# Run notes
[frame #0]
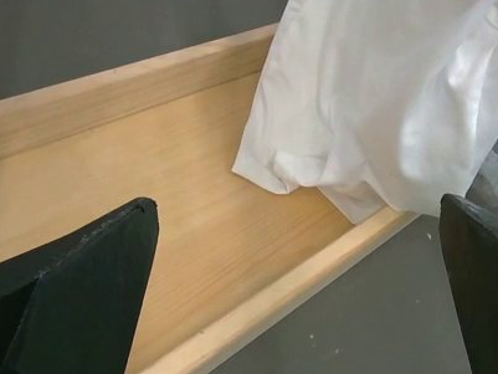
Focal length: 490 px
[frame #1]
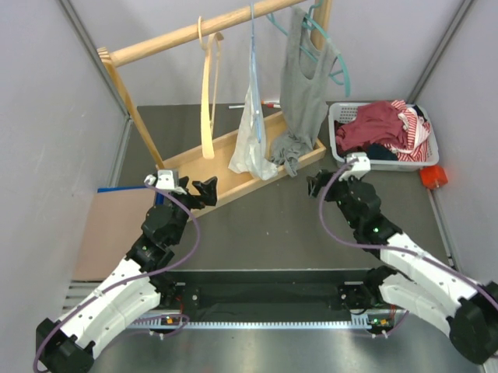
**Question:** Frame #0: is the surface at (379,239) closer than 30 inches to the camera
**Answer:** Yes

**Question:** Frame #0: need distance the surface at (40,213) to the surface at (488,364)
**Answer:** 13.1 inches

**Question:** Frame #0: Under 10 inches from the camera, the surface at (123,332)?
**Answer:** Yes

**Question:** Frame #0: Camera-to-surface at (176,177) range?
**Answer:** 16.3 inches

